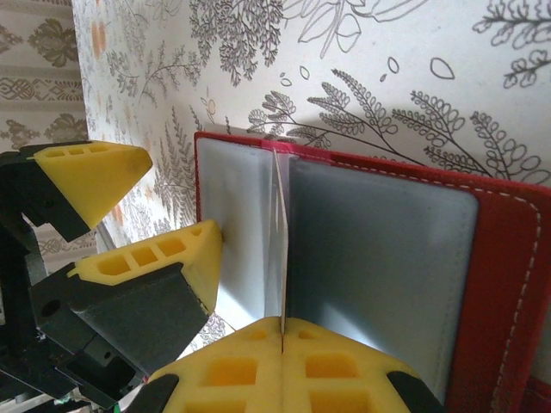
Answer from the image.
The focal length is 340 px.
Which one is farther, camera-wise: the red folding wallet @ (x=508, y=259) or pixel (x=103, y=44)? pixel (x=103, y=44)
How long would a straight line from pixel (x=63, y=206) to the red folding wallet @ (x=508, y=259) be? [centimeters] ~22.8 cm
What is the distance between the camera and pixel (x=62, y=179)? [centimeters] ~19.9 cm
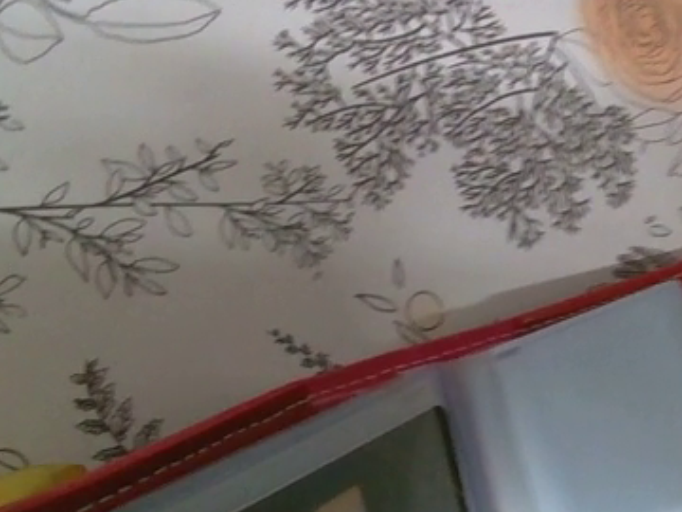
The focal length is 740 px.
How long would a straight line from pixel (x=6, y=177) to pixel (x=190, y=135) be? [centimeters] ~2.7 cm
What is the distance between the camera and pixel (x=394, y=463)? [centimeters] ~11.5 cm
